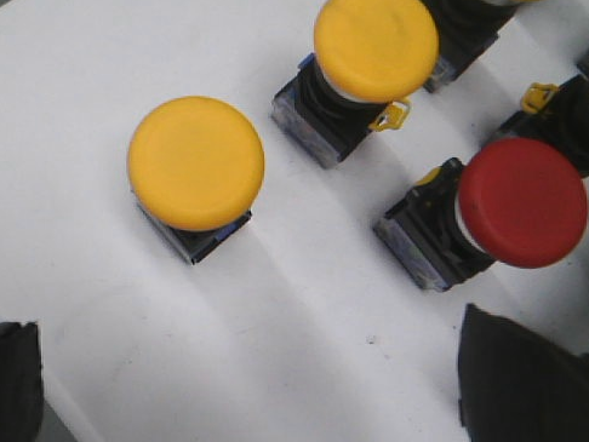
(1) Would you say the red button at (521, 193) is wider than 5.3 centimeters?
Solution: No.
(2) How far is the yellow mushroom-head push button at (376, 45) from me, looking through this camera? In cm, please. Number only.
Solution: 17.6
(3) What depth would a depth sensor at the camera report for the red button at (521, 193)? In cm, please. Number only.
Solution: 17.3
